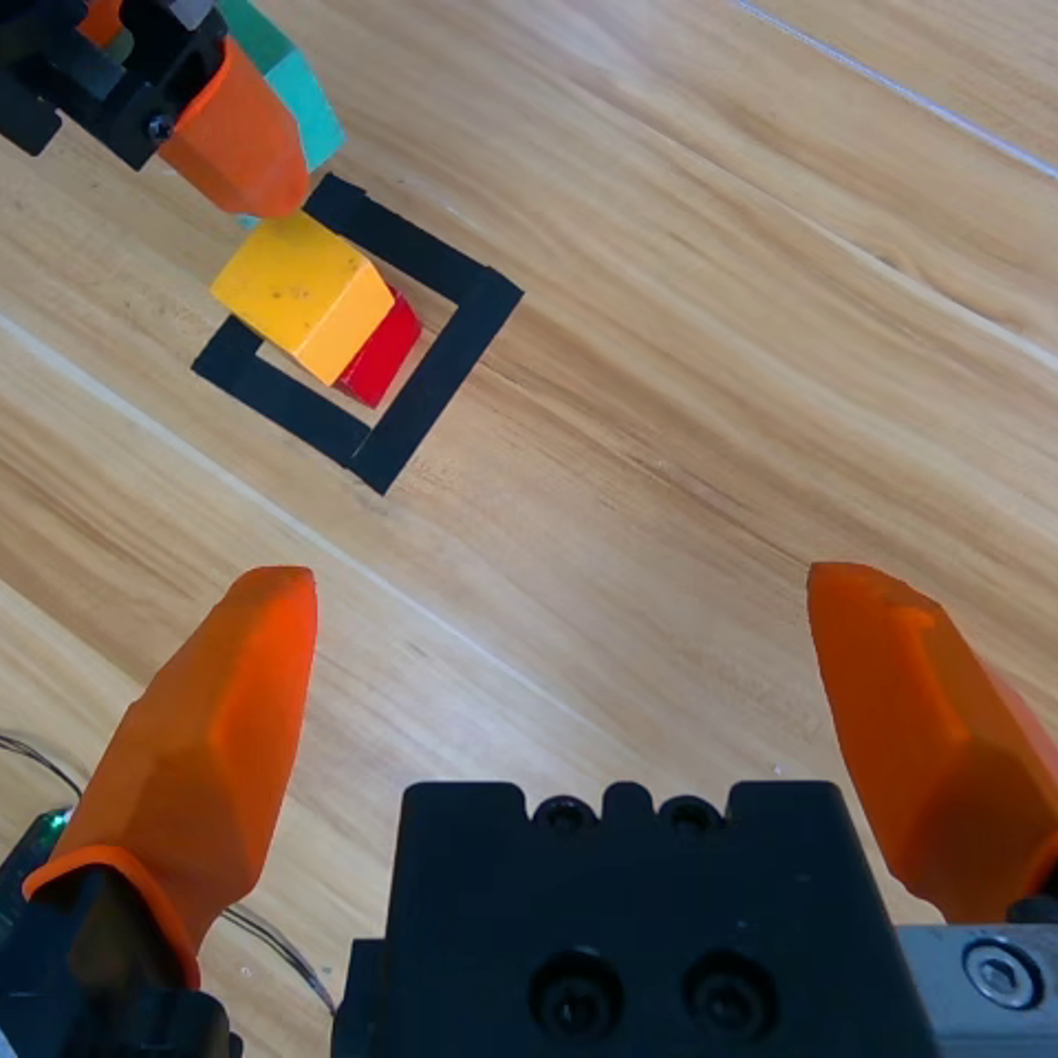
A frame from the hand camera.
Q1. Could you tell me whether the small matte yellow cube would fit into a gap 0.1 m wide?
A1. Yep

Q2. The small matte yellow cube is how far from the camera?
A2. Depth: 0.279 m.

